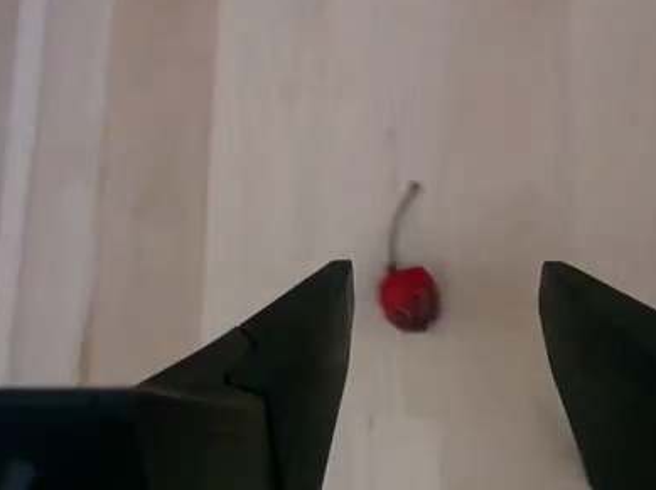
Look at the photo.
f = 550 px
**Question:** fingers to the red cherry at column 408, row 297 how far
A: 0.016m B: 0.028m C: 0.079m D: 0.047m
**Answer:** C

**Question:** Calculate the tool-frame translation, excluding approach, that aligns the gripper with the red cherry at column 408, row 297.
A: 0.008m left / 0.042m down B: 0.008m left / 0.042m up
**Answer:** A

